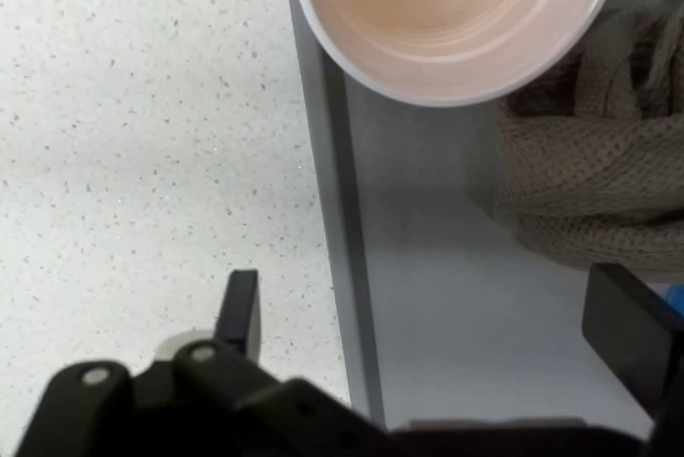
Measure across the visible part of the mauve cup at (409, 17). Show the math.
Actual size ≈ 8.4 cm
Endpoints: (306, 17), (594, 17)
Apparent size = 594 − 306 = 288 px
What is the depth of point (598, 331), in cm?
15.2
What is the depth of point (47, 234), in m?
0.364
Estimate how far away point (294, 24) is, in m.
0.300
